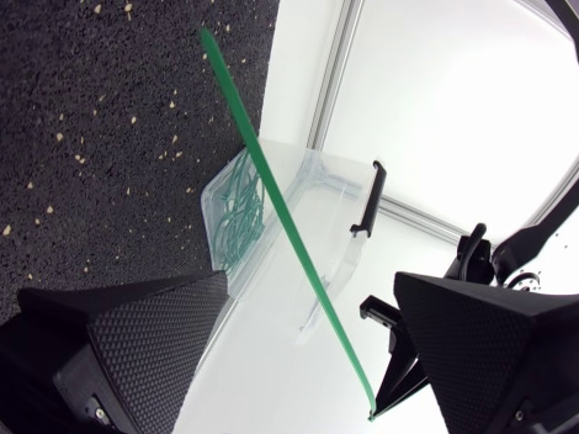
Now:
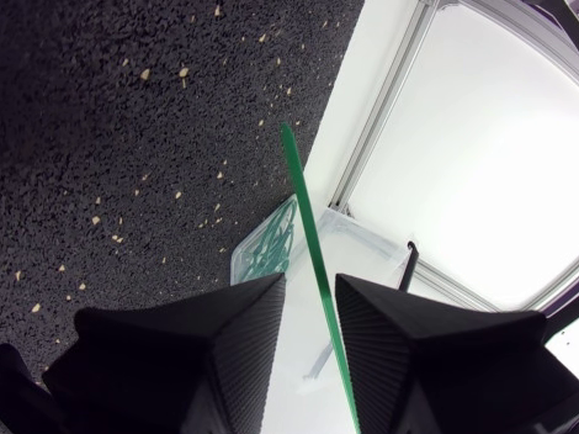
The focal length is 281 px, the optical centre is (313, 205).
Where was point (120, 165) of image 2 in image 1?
[79, 85]
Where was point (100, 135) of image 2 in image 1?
[63, 57]
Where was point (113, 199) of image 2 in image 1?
[75, 116]
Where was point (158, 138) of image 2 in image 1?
[110, 63]
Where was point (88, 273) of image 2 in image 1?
[54, 194]
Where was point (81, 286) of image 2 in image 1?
[49, 209]
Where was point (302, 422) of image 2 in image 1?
[310, 380]
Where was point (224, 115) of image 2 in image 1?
[168, 46]
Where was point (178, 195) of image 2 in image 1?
[133, 120]
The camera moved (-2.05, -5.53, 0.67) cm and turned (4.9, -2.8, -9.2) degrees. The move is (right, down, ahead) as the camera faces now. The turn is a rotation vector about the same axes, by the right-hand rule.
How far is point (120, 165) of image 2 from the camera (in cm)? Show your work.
Same point in image 1: (79, 85)
Lens distortion: too large to triangulate
Estimated depth ≈ 10.4 cm
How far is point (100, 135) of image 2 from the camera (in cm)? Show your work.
Same point in image 1: (63, 57)
Lens distortion: too large to triangulate
Estimated depth ≈ 8.6 cm
